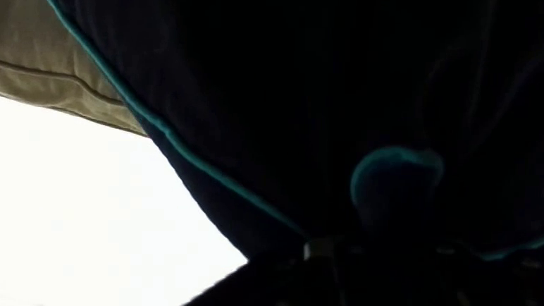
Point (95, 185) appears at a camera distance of 34.6 in.
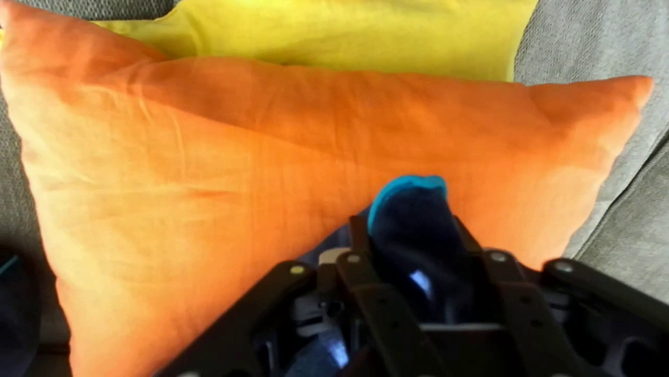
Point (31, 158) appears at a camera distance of 8.7 in.
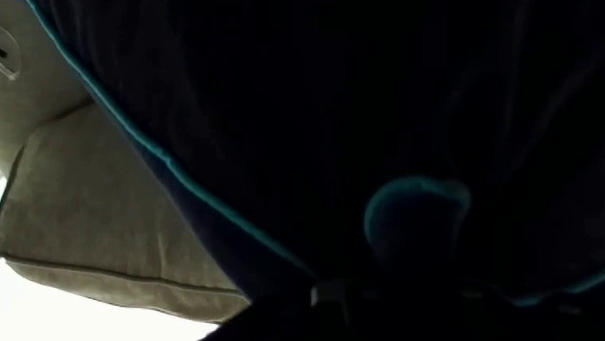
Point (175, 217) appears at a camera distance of 30.2 in.
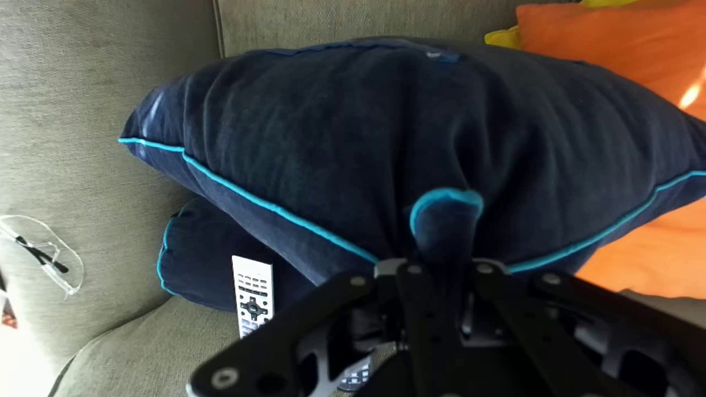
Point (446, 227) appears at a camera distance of 5.3 in.
